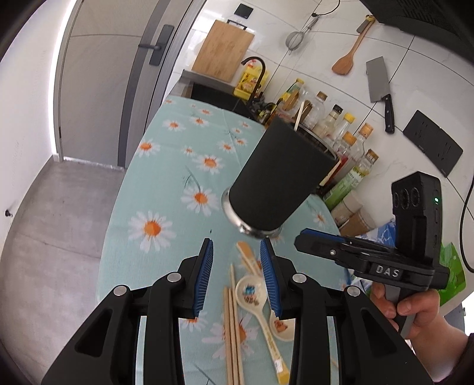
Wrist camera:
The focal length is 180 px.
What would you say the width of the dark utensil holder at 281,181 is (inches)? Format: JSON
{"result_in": 4}
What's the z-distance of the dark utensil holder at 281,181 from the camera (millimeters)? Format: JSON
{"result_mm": 220}
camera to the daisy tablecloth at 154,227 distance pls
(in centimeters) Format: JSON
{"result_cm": 21}
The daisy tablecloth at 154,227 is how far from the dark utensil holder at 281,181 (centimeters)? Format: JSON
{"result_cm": 17}
